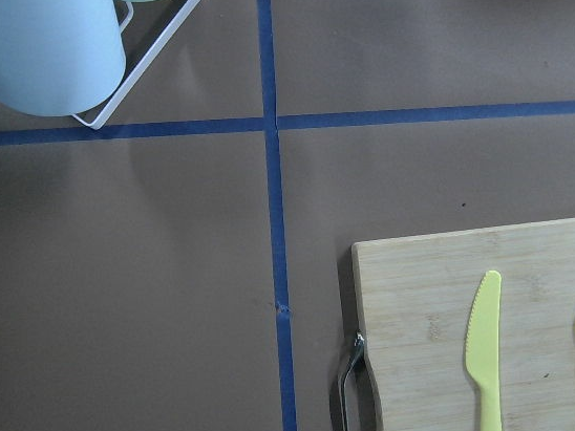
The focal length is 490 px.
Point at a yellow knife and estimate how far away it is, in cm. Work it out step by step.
Position in the image: (483, 324)
Opposite edges: (466, 367), (498, 366)
Apparent size = sqrt((498 - 466)^2 + (367 - 366)^2) = 32 px
Physical size: about 2.2 cm
Depth = focal length * physical size / apparent size = 490 * 2.2 / 32 = 33.7 cm
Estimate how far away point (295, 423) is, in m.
0.346
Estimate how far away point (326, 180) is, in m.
0.352
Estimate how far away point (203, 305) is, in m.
0.345
